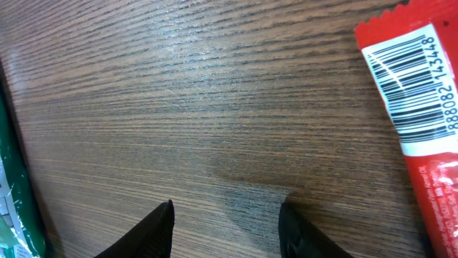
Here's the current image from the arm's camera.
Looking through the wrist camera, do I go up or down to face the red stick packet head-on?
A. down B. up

B. up

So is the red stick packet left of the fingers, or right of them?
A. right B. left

A. right

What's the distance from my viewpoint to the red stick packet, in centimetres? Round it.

6 cm

